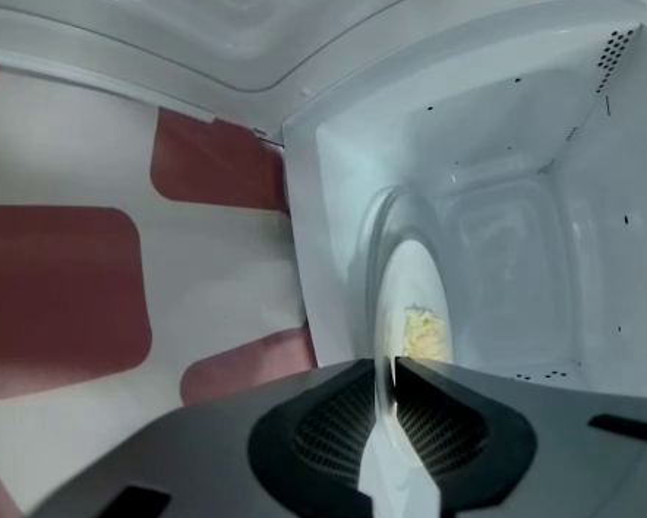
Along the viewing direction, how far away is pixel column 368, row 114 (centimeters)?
Looks like 10.3 centimeters.
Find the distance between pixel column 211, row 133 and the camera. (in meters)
About 0.117 meters.
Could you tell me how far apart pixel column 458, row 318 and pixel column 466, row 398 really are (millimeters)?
Around 286 millimeters.
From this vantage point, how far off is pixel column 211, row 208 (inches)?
Around 4.5 inches.
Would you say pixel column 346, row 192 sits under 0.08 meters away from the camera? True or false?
false
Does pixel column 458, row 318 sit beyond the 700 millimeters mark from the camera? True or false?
false
